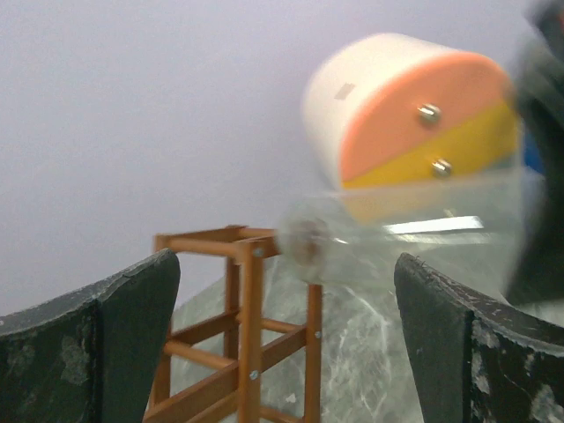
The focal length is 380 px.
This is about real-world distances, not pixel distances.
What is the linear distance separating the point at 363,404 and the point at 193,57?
478 mm

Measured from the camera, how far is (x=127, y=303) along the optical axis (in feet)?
0.341

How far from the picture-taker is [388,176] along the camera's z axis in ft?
1.416

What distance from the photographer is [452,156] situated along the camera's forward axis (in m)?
0.432

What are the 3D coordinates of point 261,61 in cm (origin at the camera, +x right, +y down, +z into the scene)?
(-2.9, -21.4, 54.4)

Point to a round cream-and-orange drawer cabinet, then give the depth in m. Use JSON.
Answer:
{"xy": [413, 106], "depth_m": 0.391}

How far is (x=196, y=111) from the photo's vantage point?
1.790 feet

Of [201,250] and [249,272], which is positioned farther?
[201,250]

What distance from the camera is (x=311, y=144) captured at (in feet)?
2.068

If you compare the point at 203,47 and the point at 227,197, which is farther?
the point at 227,197

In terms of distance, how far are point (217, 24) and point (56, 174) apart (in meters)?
0.292

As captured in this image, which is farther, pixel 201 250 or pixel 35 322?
pixel 201 250

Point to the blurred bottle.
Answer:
(396, 239)

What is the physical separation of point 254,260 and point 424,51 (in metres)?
0.293

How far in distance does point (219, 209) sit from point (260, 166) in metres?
0.096

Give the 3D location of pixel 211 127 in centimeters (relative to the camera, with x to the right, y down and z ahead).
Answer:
(-10.1, -12.3, 56.2)

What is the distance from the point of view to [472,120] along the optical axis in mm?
412

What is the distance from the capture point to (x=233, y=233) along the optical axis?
1.512 ft

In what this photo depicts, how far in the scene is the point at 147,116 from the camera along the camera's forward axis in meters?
0.526
